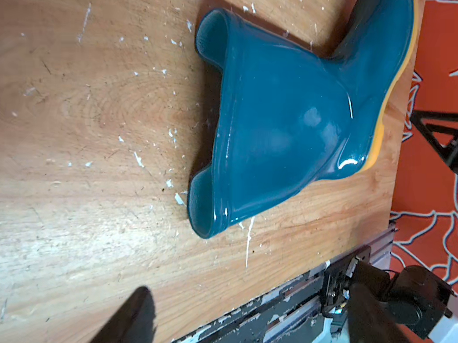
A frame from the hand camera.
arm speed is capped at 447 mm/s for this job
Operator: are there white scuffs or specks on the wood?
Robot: yes, quite a few
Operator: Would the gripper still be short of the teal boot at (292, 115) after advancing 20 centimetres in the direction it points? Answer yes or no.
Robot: No
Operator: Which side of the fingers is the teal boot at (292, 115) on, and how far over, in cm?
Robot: 3.8 centimetres right
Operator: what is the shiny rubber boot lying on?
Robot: a wooden surface
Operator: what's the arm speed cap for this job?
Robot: 447 mm/s
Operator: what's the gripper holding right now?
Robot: nothing
